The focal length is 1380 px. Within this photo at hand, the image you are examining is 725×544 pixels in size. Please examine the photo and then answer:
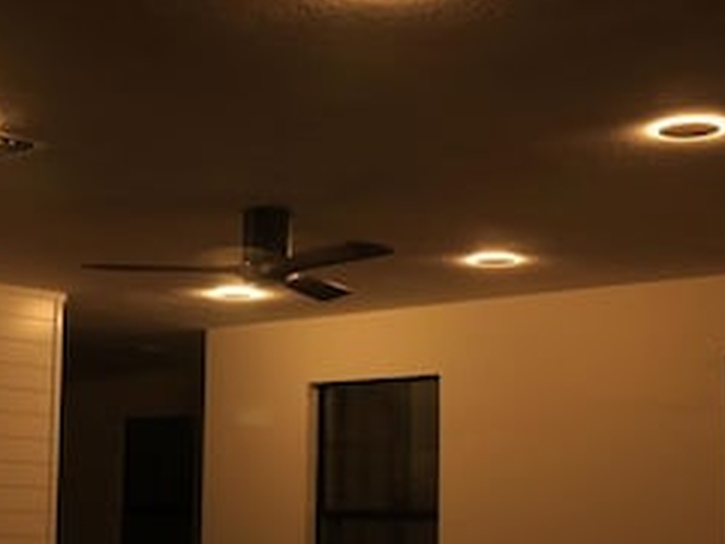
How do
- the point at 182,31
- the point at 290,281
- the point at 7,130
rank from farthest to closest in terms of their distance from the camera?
the point at 290,281
the point at 7,130
the point at 182,31

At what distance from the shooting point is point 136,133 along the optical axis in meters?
4.14

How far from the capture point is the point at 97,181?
4740 mm

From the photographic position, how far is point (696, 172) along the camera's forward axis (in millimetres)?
4642

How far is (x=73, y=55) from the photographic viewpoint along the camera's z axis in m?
3.44

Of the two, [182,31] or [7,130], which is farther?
[7,130]

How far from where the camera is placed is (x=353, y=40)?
335 cm

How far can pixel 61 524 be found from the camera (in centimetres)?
1200

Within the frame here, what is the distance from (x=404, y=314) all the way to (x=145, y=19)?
4.67 metres

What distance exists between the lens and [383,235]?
568 cm

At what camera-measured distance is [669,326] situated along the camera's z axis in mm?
6760

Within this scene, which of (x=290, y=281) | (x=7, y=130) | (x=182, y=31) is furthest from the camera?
(x=290, y=281)

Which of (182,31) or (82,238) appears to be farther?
(82,238)

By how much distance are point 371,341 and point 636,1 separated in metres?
4.87

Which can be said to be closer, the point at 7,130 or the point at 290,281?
the point at 7,130

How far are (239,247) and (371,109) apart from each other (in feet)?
6.82

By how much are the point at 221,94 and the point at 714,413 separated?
3.65 metres

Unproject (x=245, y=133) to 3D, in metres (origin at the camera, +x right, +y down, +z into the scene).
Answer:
(-0.35, -0.41, 4.15)

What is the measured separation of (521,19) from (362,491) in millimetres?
5247

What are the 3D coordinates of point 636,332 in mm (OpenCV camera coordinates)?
(1328, 299, 6861)

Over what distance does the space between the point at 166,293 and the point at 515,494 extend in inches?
82.3

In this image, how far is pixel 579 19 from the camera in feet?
10.6

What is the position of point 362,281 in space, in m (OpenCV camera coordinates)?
(0.00, 0.05, 6.80)
